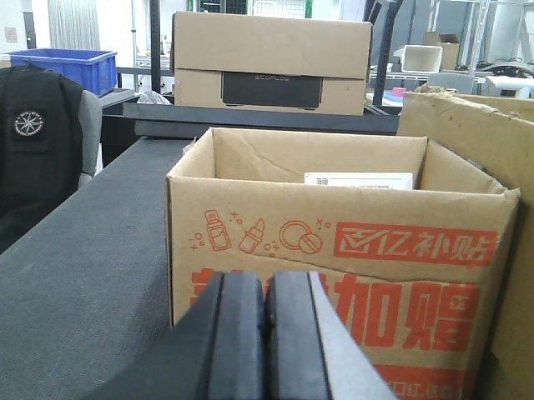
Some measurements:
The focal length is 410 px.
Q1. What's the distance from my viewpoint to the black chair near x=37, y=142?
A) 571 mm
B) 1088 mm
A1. B

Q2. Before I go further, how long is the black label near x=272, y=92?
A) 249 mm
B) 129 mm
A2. A

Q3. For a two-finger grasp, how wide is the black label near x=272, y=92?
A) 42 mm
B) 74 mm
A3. B

